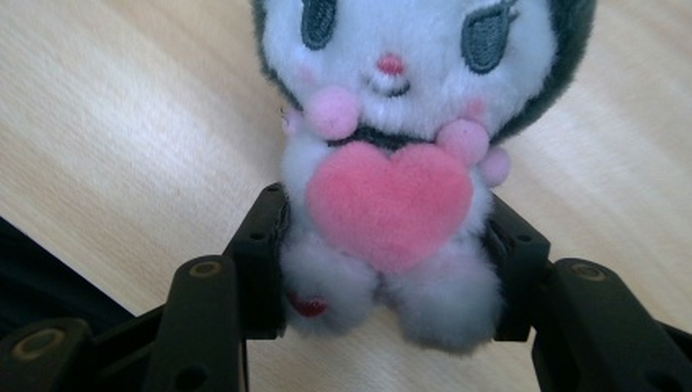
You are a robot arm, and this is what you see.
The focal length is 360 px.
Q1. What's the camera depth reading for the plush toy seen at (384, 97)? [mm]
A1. 68 millimetres

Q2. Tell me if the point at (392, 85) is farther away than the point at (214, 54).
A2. nope

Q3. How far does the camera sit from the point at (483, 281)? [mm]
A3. 73 millimetres

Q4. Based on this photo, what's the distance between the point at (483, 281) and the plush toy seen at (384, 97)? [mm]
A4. 43 millimetres

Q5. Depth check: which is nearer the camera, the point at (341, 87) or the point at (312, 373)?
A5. the point at (341, 87)

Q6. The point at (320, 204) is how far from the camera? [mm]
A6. 71 millimetres

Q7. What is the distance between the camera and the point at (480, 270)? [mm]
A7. 75 millimetres

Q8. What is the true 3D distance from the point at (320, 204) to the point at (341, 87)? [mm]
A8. 23 millimetres

